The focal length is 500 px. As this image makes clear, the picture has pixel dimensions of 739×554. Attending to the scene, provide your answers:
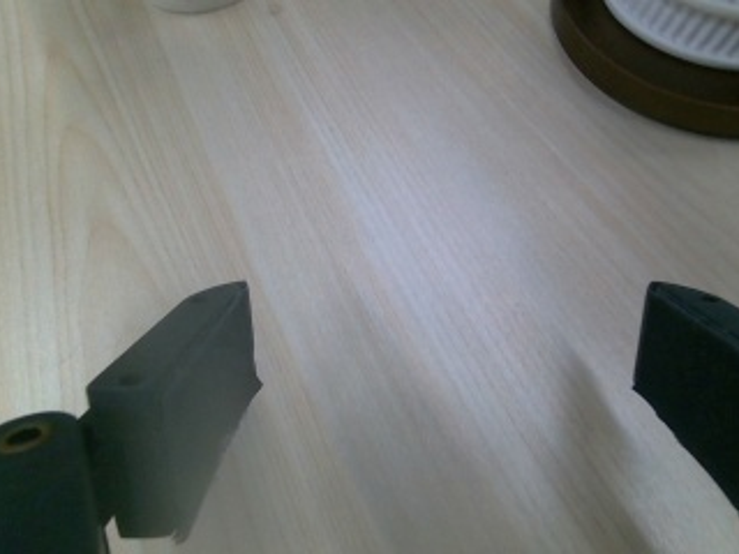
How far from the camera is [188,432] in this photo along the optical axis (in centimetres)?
7.0

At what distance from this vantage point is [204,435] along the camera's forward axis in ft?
0.248

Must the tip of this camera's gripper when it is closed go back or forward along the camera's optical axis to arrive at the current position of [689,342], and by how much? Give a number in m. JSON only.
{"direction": "back", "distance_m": 0.036}

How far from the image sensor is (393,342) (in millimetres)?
127

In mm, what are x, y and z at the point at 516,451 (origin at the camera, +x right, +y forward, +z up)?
(33, 112, -40)

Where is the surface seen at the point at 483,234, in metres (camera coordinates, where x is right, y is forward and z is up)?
(0.032, 0.137, 0.012)

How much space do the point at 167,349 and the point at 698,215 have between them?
5.32 inches

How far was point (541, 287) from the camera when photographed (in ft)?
0.420

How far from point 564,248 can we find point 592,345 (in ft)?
0.090

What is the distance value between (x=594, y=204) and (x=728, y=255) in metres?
0.036

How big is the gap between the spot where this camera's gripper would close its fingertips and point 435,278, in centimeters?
2.2

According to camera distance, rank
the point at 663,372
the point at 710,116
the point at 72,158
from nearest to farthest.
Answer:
1. the point at 663,372
2. the point at 710,116
3. the point at 72,158

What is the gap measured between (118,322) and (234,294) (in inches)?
2.56

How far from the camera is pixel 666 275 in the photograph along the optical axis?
0.412 ft

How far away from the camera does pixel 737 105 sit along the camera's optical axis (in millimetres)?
131

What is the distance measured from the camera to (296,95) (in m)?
0.166

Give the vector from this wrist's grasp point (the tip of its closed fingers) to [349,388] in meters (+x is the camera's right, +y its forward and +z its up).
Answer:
(-0.021, 0.011, -0.021)

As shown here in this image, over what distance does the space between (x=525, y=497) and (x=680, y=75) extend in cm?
12.3

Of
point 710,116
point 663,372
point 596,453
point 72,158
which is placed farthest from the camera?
point 72,158

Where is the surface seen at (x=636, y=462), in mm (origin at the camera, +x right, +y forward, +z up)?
(60, 108, -42)

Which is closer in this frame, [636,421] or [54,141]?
[636,421]

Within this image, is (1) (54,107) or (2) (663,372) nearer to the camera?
(2) (663,372)

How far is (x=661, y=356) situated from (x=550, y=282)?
48mm

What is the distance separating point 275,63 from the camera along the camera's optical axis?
174 millimetres

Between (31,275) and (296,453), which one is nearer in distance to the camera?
(296,453)

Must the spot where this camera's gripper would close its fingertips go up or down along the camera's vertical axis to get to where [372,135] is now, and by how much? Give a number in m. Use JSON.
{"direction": "up", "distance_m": 0.050}

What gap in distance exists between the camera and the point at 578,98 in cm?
15.3
